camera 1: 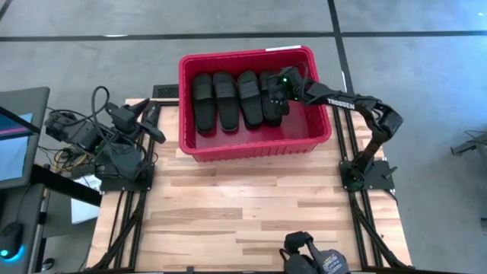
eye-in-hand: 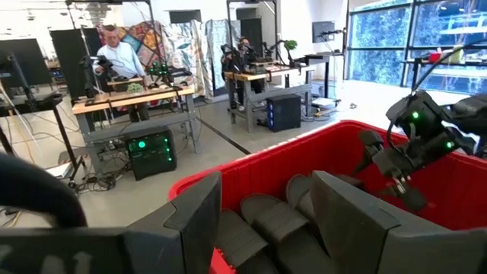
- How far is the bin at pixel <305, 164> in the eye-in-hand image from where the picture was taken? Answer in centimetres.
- 66 cm
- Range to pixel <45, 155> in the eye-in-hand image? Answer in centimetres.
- 316 cm
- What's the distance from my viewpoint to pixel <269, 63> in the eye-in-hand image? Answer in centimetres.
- 372 cm
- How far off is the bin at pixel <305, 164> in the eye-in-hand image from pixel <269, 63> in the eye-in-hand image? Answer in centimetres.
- 330 cm
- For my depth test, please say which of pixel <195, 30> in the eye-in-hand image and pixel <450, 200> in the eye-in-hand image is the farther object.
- pixel <195, 30> in the eye-in-hand image
